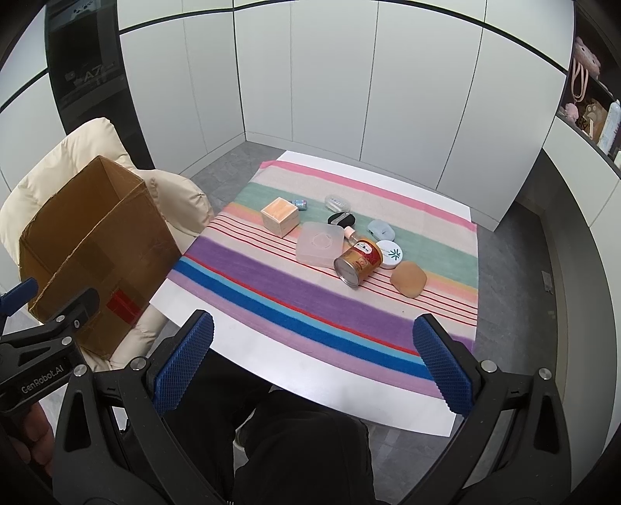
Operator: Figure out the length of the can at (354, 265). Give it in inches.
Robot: 3.1 in
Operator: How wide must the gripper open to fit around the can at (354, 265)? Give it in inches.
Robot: 2.0 in
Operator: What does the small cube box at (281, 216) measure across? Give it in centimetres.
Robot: 6.8 cm
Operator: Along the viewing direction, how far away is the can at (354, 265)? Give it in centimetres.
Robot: 35.0 cm
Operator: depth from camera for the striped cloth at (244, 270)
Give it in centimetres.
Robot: 40.0 cm
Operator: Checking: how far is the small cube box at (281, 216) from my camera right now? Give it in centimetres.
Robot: 42.0 cm
